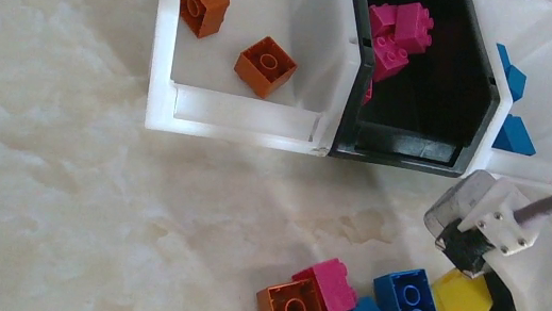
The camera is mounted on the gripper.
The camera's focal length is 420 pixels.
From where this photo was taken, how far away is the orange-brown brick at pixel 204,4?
0.289 m.
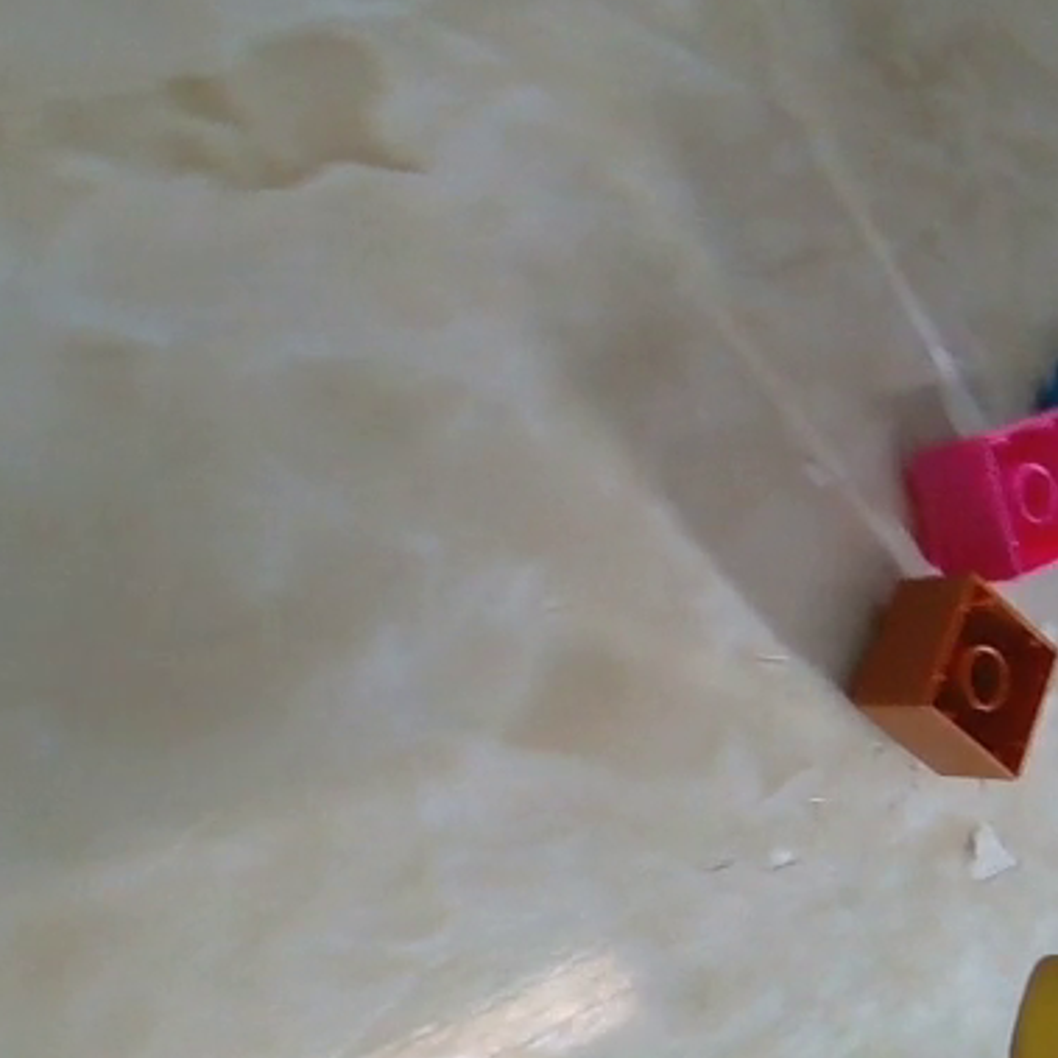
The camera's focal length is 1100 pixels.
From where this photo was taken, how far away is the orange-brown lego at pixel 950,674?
0.221 m.
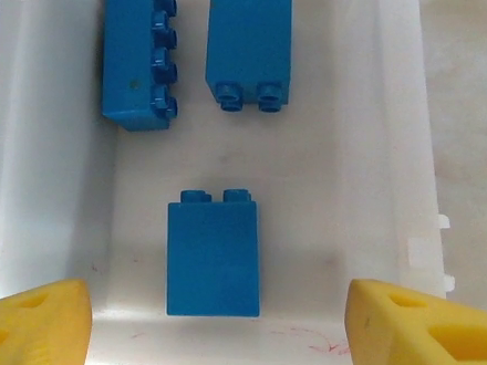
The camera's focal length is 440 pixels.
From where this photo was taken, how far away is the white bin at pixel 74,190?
0.167 m.
